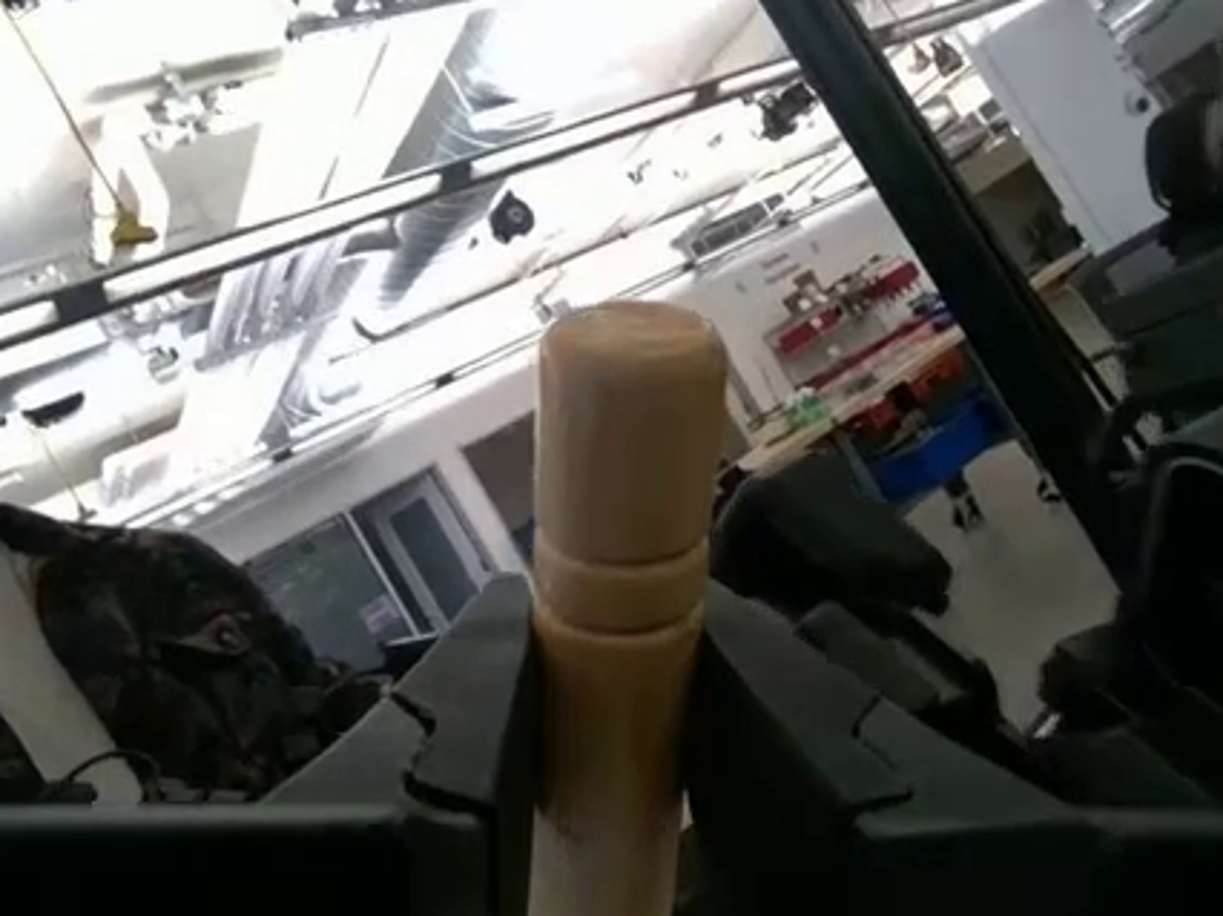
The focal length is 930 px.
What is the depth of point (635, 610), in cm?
8.3
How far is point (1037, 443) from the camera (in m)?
0.551
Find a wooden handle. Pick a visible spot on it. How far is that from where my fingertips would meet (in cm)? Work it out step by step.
Where the fingertips would meet: at (613, 621), depth ≈ 10.9 cm
Wooden handle: at (633, 354), depth ≈ 7.6 cm
Forward = object depth − fingertip depth = 7.6 − 10.9 = -3.3 cm
Right of the fingertips ≈ -0.2 cm
Down from the fingertips ≈ -2.7 cm
Total distance = √(forward² + right² + down²) = √((-3.3)² + (-0.2)² + (-2.7)²) = 4.3 cm
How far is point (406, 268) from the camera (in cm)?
431.1
